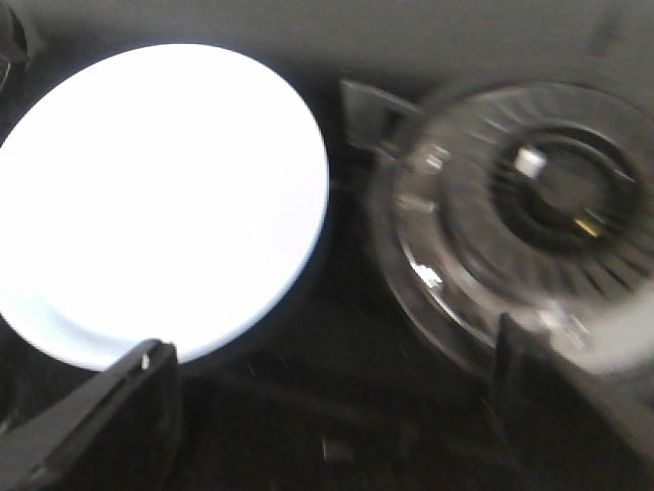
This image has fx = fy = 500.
**Determine whether point (x=472, y=19) is positioned farther from the camera than point (x=291, y=99). Yes or no?**
Yes

**Depth to point (x=229, y=346), please.**
25.1 centimeters

**If I'm looking through this camera, how far away is point (x=560, y=16)?**
31.7 centimeters

**Depth ordering question: point (x=403, y=300) in front of point (x=431, y=41) relative to the camera? Yes or no?**
Yes

**What's the camera depth reading for point (x=646, y=83)?**
29.3 centimeters

**What is the true 3D distance from point (x=431, y=41) to point (x=229, y=346)?**
22.2 centimeters

